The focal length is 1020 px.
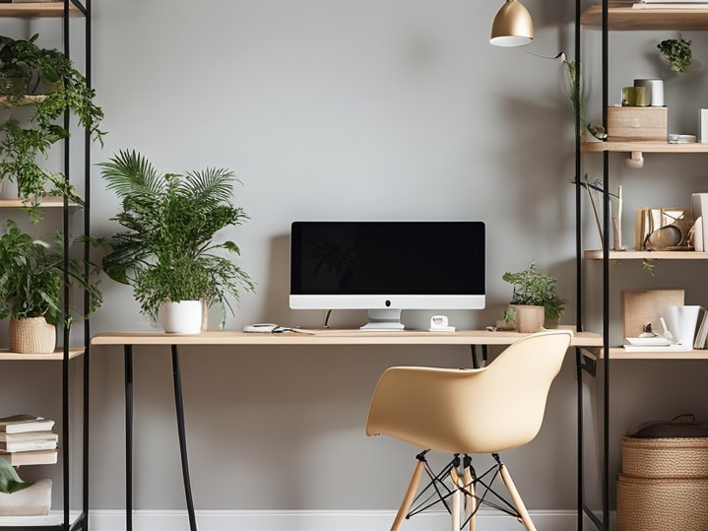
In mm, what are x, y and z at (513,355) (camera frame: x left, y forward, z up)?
(-514, 3285, -288)

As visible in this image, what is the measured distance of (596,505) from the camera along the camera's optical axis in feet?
13.5

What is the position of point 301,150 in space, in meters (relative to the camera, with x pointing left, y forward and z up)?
(0.21, 4.06, 0.46)

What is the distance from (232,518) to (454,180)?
1608 millimetres

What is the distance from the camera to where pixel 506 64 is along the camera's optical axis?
13.3 ft

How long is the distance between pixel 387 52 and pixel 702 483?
2.04 m

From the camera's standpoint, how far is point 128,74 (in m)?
4.04

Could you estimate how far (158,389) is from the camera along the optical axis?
4082 mm

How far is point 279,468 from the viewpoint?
13.4 feet

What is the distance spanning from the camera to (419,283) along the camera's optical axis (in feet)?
12.7

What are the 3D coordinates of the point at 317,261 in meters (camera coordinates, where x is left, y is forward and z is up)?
(0.14, 3.90, 0.02)

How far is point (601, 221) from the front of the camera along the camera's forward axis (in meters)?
4.08

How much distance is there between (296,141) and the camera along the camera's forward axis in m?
4.06

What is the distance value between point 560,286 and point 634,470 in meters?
0.76

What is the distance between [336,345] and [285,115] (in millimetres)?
940

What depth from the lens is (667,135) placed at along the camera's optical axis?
3.81 m

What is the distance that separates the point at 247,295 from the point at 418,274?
702mm

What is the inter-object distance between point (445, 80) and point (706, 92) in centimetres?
105
